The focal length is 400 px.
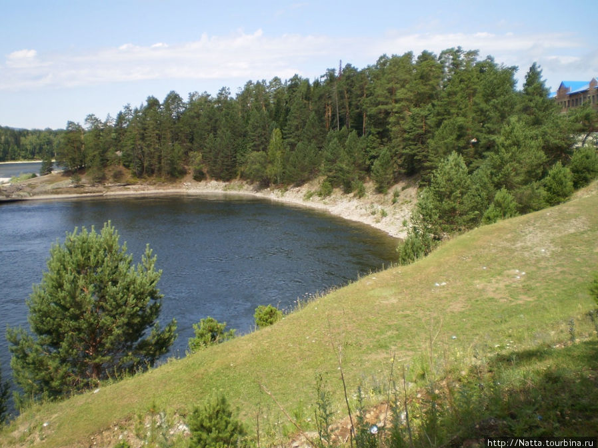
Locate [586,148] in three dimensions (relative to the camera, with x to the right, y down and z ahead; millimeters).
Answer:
(23258, -6099, 32109)

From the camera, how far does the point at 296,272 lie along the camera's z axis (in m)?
35.2

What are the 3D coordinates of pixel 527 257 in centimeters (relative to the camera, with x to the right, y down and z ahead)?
(1087, 161, 1885)

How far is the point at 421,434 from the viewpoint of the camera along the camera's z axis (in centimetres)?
566

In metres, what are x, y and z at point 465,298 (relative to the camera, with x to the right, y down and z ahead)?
(6.77, 3.03, 16.10)

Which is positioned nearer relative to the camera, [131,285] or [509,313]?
[509,313]

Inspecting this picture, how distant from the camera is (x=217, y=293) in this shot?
30.6 meters

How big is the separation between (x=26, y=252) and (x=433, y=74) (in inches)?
2349

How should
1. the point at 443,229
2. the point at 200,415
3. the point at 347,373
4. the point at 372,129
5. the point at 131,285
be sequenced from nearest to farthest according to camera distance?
the point at 200,415 < the point at 347,373 < the point at 131,285 < the point at 443,229 < the point at 372,129

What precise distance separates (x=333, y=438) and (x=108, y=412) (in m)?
7.72

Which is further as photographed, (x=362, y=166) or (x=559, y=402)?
(x=362, y=166)

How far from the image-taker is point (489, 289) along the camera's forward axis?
1663cm

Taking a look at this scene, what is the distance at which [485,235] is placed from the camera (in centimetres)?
2219

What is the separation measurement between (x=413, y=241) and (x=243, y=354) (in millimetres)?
15018

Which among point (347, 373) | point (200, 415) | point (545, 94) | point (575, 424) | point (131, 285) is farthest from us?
point (545, 94)

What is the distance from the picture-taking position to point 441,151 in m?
48.2

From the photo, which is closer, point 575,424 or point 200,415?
point 575,424

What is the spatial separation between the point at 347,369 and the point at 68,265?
12.4 meters

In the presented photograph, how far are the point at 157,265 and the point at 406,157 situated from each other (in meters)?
40.3

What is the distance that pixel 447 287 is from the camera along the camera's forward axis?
17477 mm

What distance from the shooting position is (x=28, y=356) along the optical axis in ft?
50.2

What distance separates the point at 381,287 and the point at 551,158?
103 feet

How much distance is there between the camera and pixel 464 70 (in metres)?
59.7
